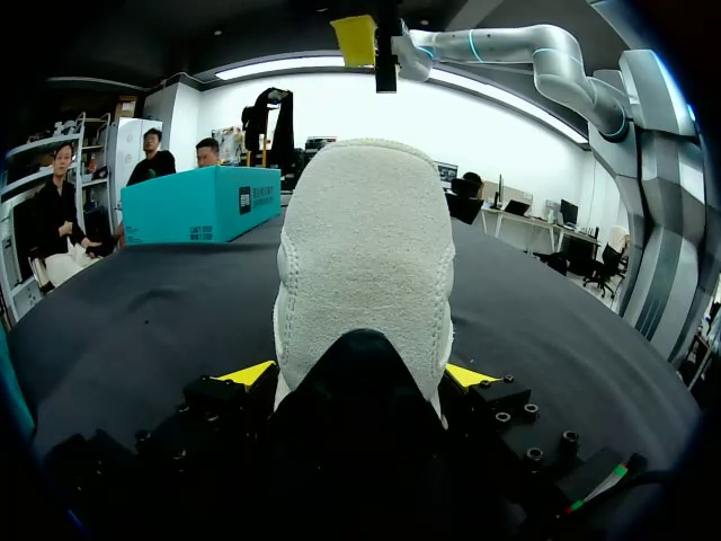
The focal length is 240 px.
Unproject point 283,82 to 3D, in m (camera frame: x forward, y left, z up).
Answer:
(2.386, 1.054, 2.703)

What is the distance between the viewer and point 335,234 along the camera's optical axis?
0.074m

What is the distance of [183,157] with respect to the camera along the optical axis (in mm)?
2414

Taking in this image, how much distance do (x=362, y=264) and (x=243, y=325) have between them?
5.64 inches

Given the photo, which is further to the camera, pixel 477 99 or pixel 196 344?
pixel 477 99

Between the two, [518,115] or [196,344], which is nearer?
[196,344]

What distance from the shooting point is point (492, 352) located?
0.157 metres

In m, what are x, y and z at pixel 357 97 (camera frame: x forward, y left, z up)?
(2.518, 0.013, 2.376)

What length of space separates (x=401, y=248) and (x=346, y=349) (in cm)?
3.6

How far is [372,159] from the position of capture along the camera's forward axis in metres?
0.075

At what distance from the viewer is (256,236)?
0.429 meters

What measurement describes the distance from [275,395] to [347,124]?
3292 millimetres

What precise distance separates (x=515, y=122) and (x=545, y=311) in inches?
157.69

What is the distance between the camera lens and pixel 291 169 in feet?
7.796

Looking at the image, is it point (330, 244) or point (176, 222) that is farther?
point (176, 222)

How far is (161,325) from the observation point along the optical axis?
151mm

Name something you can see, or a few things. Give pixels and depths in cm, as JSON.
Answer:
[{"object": "sneaker", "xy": [367, 259], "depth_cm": 7.4}]

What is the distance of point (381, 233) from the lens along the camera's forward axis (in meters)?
0.074
